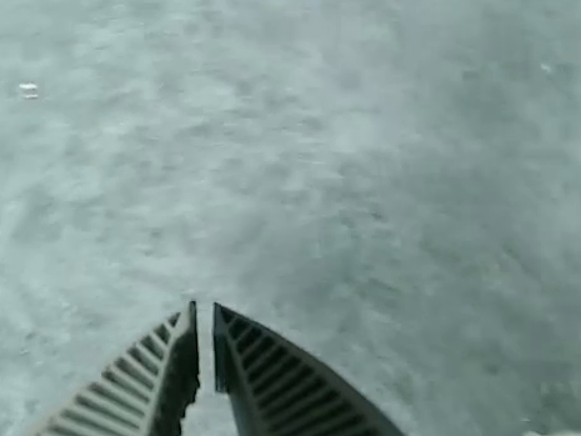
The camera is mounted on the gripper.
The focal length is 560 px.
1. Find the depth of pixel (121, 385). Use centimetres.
9.5 cm
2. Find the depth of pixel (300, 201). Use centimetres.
16.7 cm
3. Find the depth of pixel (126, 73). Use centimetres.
17.0 cm
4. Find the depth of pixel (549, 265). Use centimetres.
16.4 cm
